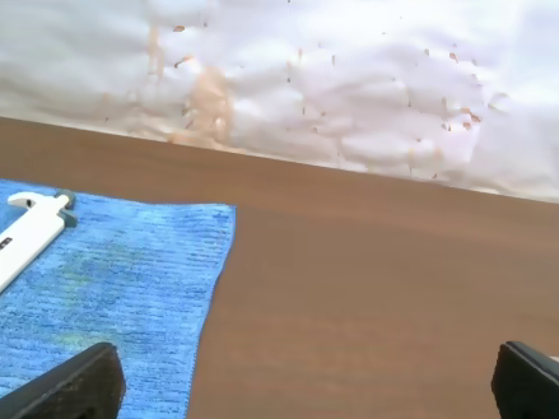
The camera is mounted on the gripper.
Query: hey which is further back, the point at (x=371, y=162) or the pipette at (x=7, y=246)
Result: the point at (x=371, y=162)
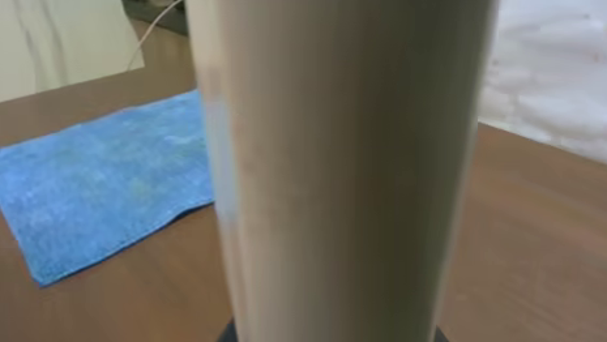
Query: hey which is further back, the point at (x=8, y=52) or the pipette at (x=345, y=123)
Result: the point at (x=8, y=52)
